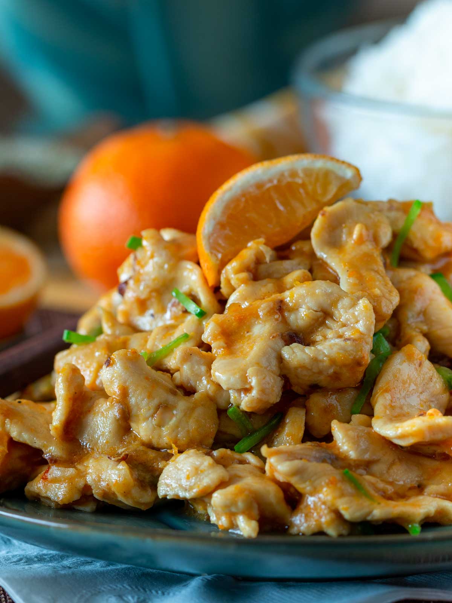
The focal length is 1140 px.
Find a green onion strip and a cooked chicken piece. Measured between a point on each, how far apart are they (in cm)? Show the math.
Green onion strip: at (372, 370), depth ≈ 31.9 cm
Cooked chicken piece: at (293, 339), depth ≈ 31.3 cm
Difference across the image ≈ 2.4 cm
Depth difference = 31.9 − 31.3 = 0.6 cm
Straight-line distance = √(difference across the image² + depth difference²) = √(2.4² + 0.6²) = 2.5 cm
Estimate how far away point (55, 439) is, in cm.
32.0
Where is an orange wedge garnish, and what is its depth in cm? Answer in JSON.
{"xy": [269, 205], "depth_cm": 34.6}
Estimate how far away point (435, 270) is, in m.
0.351
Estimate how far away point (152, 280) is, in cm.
34.7
